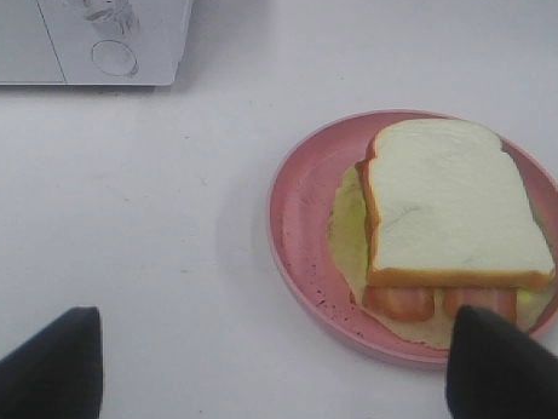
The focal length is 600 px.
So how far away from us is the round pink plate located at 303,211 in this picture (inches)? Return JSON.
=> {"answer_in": 17.6}
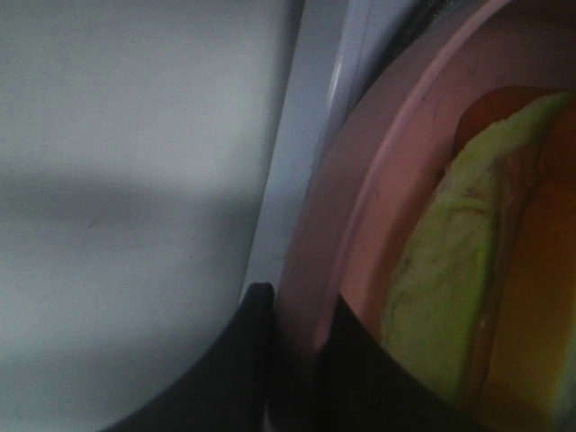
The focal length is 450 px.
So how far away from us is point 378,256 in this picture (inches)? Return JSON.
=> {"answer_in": 5.7}
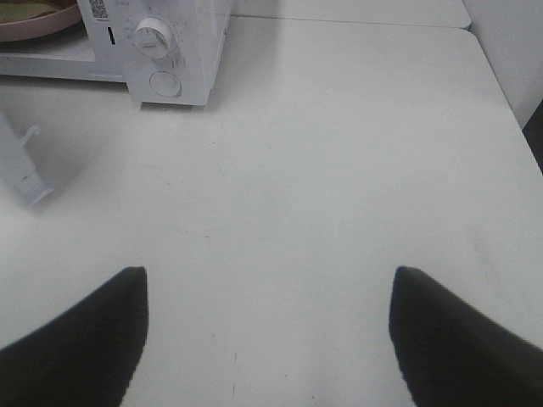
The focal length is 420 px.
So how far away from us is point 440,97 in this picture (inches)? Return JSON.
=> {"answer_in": 22.7}
